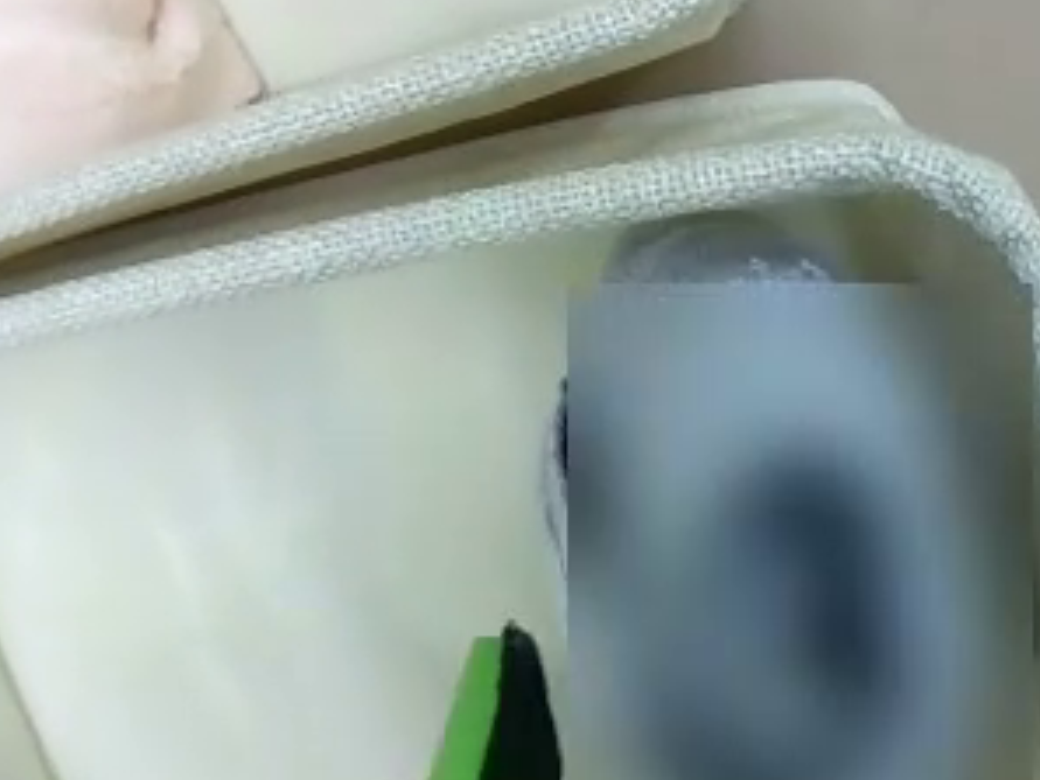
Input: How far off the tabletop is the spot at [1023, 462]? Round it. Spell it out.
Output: five inches
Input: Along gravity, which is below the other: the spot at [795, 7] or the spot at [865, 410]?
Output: the spot at [795, 7]
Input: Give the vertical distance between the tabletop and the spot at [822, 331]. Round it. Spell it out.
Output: six inches
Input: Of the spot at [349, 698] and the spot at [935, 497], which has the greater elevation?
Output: the spot at [935, 497]
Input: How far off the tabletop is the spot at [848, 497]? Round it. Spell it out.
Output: six inches
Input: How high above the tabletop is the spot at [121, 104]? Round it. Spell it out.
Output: two inches
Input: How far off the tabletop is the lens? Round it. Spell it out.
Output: twelve inches
